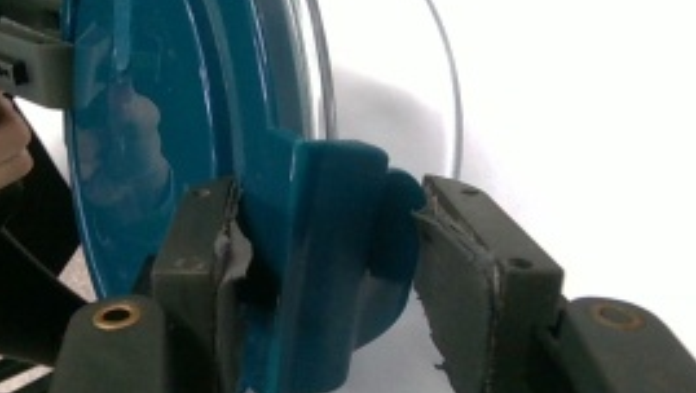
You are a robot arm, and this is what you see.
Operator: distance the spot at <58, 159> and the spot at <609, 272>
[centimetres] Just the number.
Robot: 35.0
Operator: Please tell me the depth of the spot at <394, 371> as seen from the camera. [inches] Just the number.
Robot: 6.8
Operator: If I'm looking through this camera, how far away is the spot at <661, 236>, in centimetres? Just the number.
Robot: 14.7
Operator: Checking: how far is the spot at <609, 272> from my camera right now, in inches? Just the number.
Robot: 5.9
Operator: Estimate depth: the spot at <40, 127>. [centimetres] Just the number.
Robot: 40.3
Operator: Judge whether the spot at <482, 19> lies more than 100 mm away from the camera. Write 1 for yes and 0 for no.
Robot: 1
